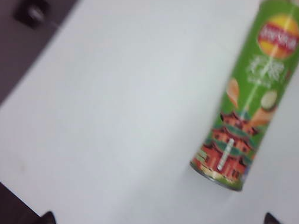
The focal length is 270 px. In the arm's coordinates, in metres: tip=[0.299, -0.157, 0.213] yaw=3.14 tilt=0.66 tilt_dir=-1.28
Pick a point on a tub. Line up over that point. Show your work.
Tub: pixel (255, 90)
Where the gripper would land: (213, 172)
Error right in the picture ≈ 0.044 m
Error up in the picture ≈ 0.087 m
Picture right, in the arm's axes = (cos(yaw), sin(yaw)) = (cos(3.14), sin(3.14)) = (-1.000, 0.002)
Picture up, in the arm's axes = (-sin(yaw), cos(yaw)) = (-0.002, -1.000)
Move = error right * picture right + error up * picture up = 0.044 * (-1.000, 0.002) + 0.087 * (-0.002, -1.000) = (-0.044, -0.087) m
New position = tip + move = (0.299, -0.157) + (-0.044, -0.087) = (0.255, -0.244) m
Length of the move = sqrt((-0.044)^2 + (-0.087)^2) = 0.097 m
Lined up already (within 0.02 m)? 0.097 >= 0.02, so no
